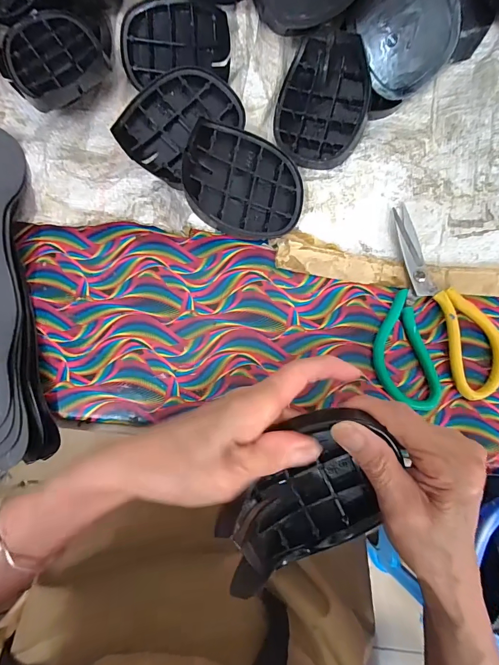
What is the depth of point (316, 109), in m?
0.323
